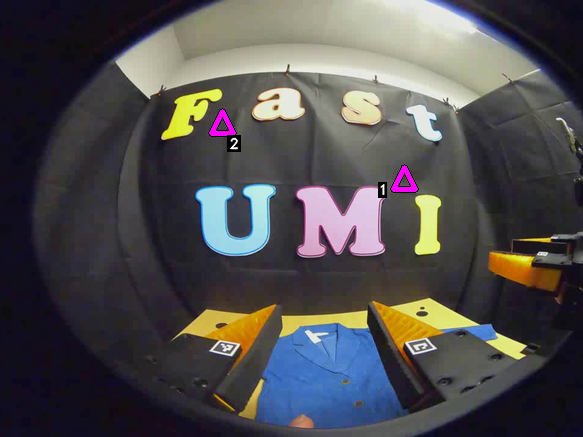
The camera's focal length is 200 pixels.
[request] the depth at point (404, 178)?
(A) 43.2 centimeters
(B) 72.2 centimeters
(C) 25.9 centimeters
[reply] (B) 72.2 centimeters
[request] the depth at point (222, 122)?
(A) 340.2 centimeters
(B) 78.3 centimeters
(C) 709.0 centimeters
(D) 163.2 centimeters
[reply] (B) 78.3 centimeters
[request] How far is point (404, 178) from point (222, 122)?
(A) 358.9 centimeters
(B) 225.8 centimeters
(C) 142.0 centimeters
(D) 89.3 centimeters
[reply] (D) 89.3 centimeters
